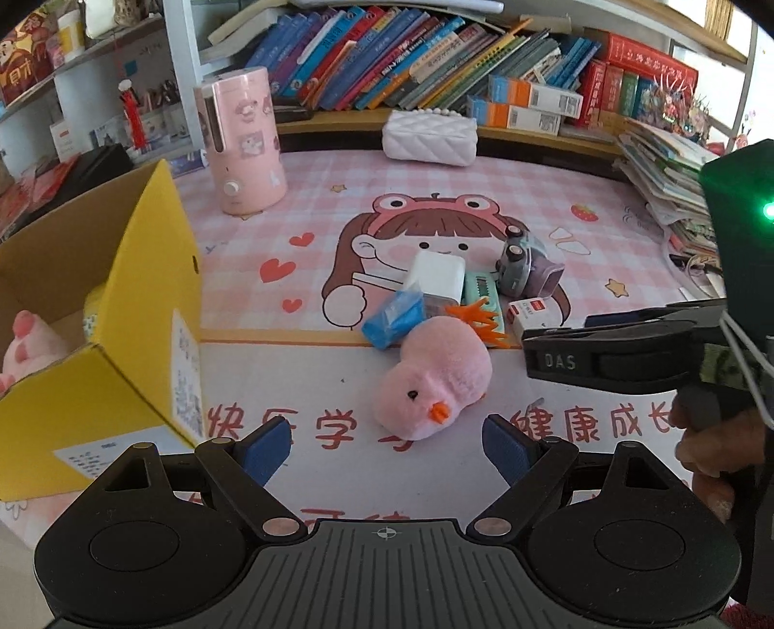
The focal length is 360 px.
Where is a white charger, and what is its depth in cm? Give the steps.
Position in the image: (438, 276)
Endpoints: (405, 279), (462, 290)
Span in pixels = sqrt((462 - 405)^2 + (290 - 279)^2) = 58 px
Real span ≈ 4.2 cm
Distance = focal length * real span / span in pixels = 360 * 4.2 / 58 = 26.1 cm
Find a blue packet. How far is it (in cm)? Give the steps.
Position in the image: (393, 320)
Endpoints: (368, 340), (424, 294)
Span in pixels = sqrt((424 - 368)^2 + (340 - 294)^2) = 72 px
Real span ≈ 4.8 cm
Distance = focal length * real span / span in pixels = 360 * 4.8 / 72 = 24.0 cm
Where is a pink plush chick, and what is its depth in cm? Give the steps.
Position in the image: (436, 380)
Endpoints: (378, 423), (478, 336)
Span in pixels = sqrt((478 - 378)^2 + (423 - 336)^2) = 133 px
Real span ≈ 7.3 cm
Distance = focal length * real span / span in pixels = 360 * 7.3 / 133 = 19.8 cm
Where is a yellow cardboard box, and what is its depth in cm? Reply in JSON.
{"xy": [141, 310], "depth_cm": 15.5}
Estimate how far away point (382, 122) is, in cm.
47.5
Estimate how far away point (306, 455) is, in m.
0.200
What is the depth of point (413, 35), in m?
0.408
